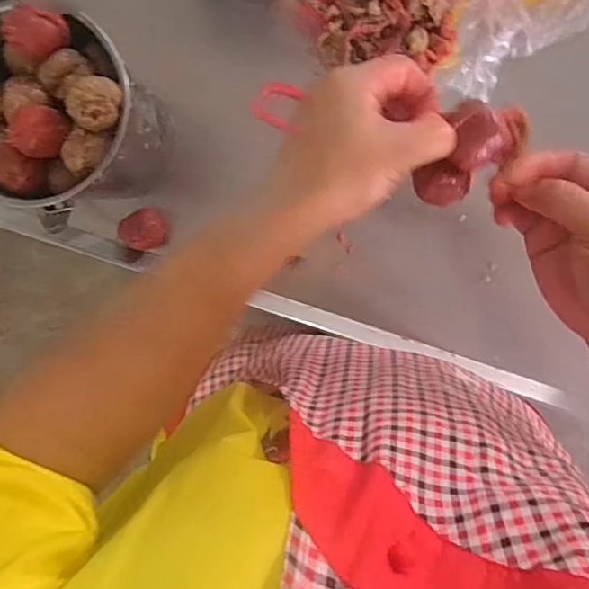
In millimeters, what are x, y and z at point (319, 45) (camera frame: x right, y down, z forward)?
(22, -210, 419)

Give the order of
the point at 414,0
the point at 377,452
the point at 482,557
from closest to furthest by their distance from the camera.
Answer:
1. the point at 482,557
2. the point at 377,452
3. the point at 414,0

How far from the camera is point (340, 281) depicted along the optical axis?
46.7 cm

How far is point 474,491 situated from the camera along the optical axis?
25.5cm

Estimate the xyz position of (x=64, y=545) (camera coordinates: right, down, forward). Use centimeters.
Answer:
(-9.3, 10.0, 23.5)

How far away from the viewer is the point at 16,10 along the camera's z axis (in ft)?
1.06

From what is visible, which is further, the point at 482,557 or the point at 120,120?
the point at 120,120

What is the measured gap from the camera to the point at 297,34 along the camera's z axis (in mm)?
430

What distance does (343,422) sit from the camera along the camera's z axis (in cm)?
29.2

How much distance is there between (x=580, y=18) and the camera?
416 mm

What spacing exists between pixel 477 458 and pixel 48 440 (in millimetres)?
212

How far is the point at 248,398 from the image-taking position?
356 millimetres

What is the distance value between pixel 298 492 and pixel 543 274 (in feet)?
0.64

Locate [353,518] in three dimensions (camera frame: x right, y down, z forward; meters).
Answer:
(0.024, 0.087, 0.224)

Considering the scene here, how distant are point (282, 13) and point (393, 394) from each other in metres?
0.32

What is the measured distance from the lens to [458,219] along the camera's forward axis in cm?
45.0

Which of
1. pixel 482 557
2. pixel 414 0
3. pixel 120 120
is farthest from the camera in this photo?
pixel 414 0

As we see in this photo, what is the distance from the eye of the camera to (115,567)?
214 mm

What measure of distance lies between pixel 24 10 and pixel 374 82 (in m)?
0.23

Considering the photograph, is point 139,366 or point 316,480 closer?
point 316,480

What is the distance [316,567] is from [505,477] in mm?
114

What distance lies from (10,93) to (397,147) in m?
0.26

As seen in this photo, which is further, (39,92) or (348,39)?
(348,39)
